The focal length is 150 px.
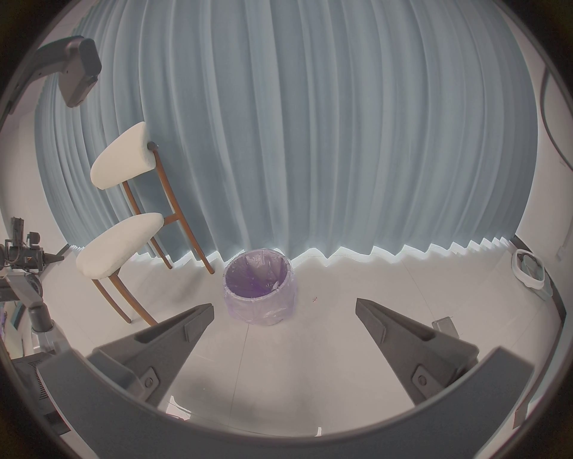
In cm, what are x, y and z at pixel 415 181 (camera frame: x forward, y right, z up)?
(55.9, 58.5, 22.4)

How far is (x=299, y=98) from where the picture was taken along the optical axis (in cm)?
47.7

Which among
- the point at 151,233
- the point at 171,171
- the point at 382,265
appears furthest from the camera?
the point at 382,265

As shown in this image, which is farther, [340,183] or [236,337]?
[340,183]

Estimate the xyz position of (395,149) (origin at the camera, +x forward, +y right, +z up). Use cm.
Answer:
(52.6, 46.1, 34.4)

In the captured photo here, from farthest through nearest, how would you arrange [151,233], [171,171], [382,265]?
[382,265] > [171,171] > [151,233]

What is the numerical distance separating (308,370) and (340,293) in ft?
1.188

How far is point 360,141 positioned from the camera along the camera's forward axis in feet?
1.806

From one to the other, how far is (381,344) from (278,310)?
459mm

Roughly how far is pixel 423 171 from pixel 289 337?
89.5 centimetres

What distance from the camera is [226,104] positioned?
1.492 feet

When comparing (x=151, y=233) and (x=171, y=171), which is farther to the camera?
(x=171, y=171)

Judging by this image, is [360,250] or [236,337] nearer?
[236,337]

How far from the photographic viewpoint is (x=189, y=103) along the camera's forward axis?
17.77 inches

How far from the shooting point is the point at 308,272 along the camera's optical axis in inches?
31.37

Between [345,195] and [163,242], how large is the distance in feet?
3.560

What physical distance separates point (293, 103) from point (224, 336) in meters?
0.925

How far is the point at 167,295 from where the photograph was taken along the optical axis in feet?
2.106

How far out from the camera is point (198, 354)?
42.9 cm

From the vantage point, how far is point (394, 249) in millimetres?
777

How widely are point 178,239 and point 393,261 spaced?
4.392 ft

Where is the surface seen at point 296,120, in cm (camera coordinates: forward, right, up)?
(51.8, 3.7, 42.2)

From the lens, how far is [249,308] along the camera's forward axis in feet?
1.387
